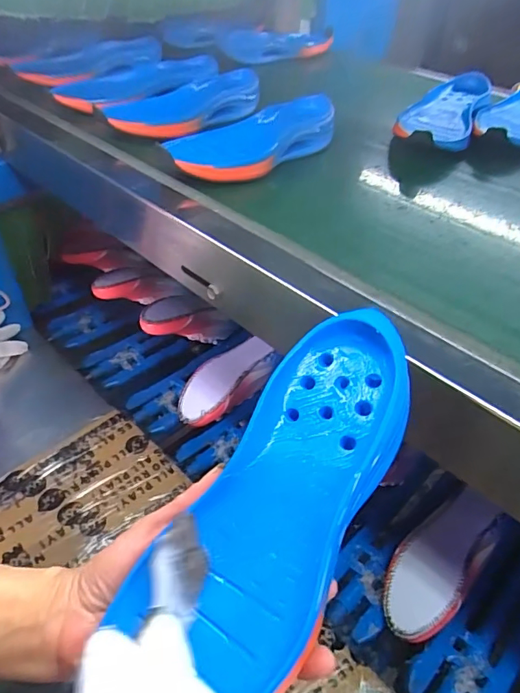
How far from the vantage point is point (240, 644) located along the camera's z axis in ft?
0.809

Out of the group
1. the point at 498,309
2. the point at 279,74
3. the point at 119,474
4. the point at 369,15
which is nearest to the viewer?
the point at 498,309

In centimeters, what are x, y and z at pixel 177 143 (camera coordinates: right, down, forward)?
(-9.2, -22.7, 54.3)

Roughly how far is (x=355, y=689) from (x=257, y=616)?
1.164ft

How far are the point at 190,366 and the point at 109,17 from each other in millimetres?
594

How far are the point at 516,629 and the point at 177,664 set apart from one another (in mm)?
566

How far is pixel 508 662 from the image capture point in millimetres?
569

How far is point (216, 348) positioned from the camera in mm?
911

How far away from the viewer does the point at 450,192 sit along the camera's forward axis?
1.813ft

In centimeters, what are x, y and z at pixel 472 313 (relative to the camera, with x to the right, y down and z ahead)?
(16.7, -2.6, 38.3)

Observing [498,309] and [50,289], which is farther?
[50,289]

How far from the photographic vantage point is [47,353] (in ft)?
2.931

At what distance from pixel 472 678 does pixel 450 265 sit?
46.9cm

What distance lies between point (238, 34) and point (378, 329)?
85.5 cm

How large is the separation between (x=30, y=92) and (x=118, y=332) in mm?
428

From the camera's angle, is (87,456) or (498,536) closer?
(498,536)

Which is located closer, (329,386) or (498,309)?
(329,386)

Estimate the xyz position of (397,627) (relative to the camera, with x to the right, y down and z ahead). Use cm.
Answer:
(16.4, 33.5, 57.8)

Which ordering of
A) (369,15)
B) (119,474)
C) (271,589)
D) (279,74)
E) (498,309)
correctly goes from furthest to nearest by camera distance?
(369,15), (279,74), (119,474), (498,309), (271,589)

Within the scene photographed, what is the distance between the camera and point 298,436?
286 mm

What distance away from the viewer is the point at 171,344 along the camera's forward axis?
0.934 metres

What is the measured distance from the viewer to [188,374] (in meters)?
0.864

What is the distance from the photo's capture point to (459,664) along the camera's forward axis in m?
0.557
